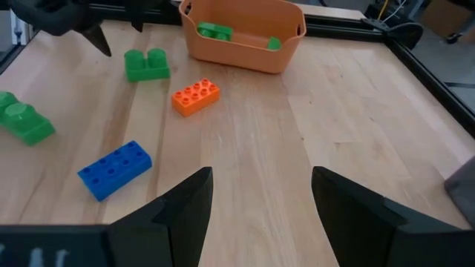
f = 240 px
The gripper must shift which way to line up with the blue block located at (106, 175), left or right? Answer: Left.
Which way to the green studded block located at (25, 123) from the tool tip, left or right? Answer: Left.
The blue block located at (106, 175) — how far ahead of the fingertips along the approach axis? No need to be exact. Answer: 11 centimetres.
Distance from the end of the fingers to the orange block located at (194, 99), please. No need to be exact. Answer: 24 centimetres.
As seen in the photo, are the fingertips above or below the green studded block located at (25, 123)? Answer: Below.
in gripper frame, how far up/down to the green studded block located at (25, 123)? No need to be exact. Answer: 2 centimetres down.
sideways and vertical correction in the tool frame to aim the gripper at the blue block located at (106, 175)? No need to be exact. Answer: 14 centimetres left and 7 centimetres down.
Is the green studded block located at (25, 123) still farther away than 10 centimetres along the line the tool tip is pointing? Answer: Yes.
